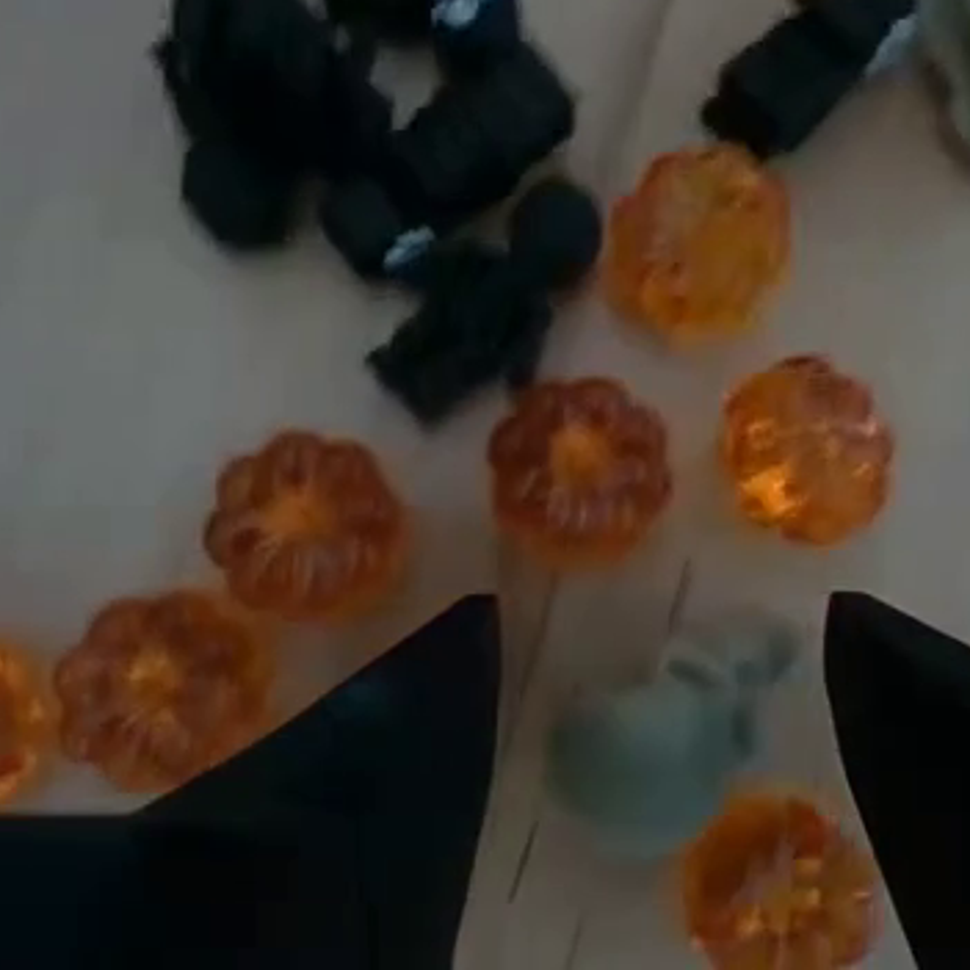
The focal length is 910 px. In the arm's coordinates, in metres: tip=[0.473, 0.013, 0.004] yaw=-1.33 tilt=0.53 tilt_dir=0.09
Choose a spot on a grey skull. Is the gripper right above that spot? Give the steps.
Grey skull: at (653, 747)
Where the gripper would land: (639, 630)
Error right in the image ≈ 0.001 m
Error up in the image ≈ -0.015 m
Image right, in the arm's axes = (cos(yaw), sin(yaw)) = (cos(-1.33), sin(-1.33)) = (0.238, -0.971)
Image up, in the arm's axes = (-sin(yaw), cos(yaw)) = (0.971, 0.238)
Move = error right · image right + error up · image up = 0.001 · (0.238, -0.971) + (-0.015) · (0.971, 0.238) = (-0.014, -0.005) m
Target = tip + move = (0.473, 0.013) + (-0.014, -0.005) = (0.459, 0.008) m
Distance to move = √((-0.014)² + (-0.005)²) = 0.015 m
Lined up (within 0.02 m)? 0.015 < 0.02, so yes
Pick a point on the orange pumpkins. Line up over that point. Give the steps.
Orange pumpkins: at (578, 471)
Where the gripper would land: (639, 630)
Error right in the image ≈ -0.009 m
Error up in the image ≈ 0.020 m
Image right, in the arm's axes = (cos(yaw), sin(yaw)) = (cos(-1.33), sin(-1.33)) = (0.238, -0.971)
Image up, in the arm's axes = (-sin(yaw), cos(yaw)) = (0.971, 0.238)
Move = error right · image right + error up · image up = -0.009 · (0.238, -0.971) + 0.020 · (0.971, 0.238) = (0.017, 0.013) m
Target = tip + move = (0.473, 0.013) + (0.017, 0.013) = (0.490, 0.026) m
Distance to move = √(0.017² + 0.013²) = 0.021 m
Lined up before moving (within 0.02 m)? 0.021 ≥ 0.02, so no
